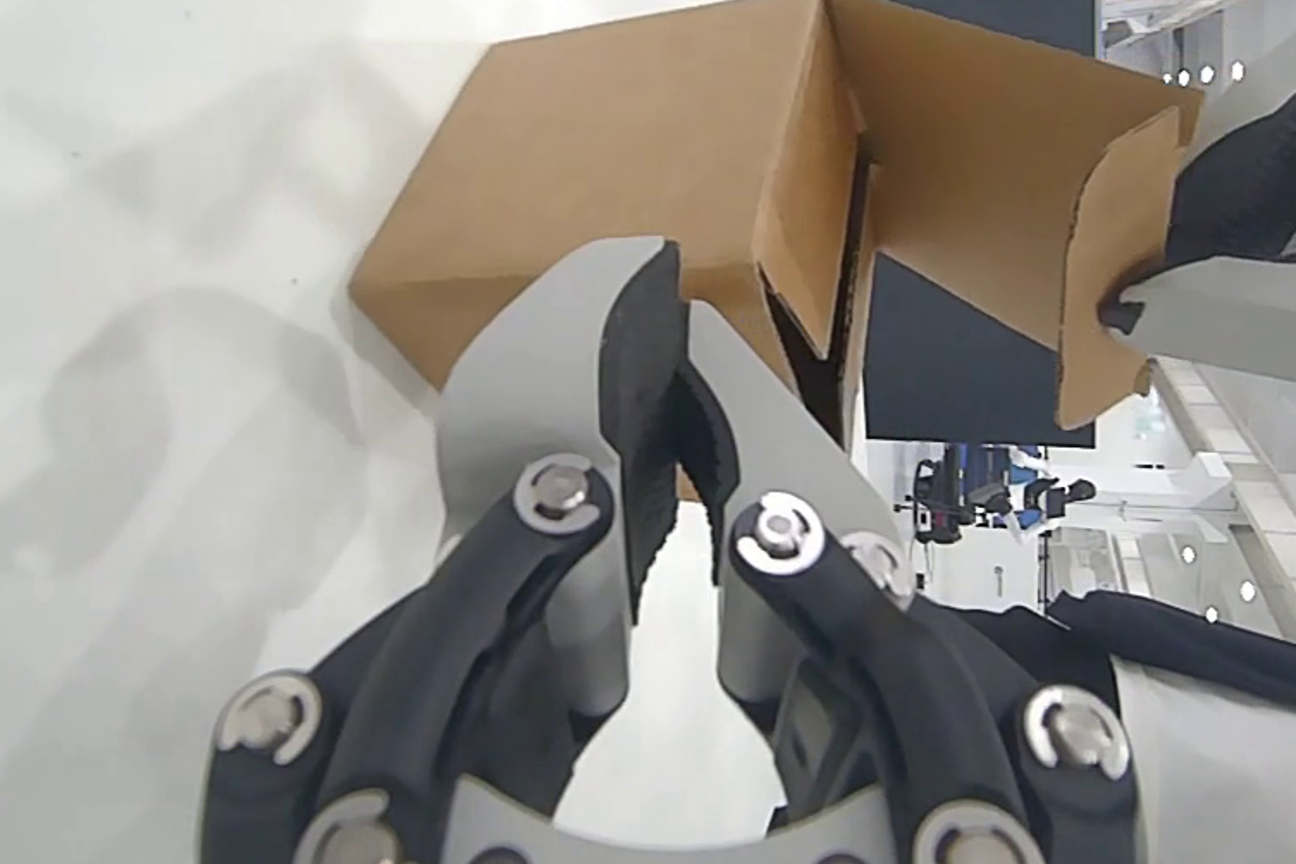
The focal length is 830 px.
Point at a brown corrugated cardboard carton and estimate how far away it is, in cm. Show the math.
Position in the image: (799, 133)
Edge pixels: (422, 159), (1160, 251)
Size in pixels = √((1160 - 422)² + (251 - 159)²) = 744 px
Physical size ≈ 14.7 cm
Distance = focal length × physical size / size in pixels = 830 × 14.7 / 744 = 16.4 cm
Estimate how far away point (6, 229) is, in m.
0.104
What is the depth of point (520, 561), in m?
0.083
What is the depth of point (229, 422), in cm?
13.5
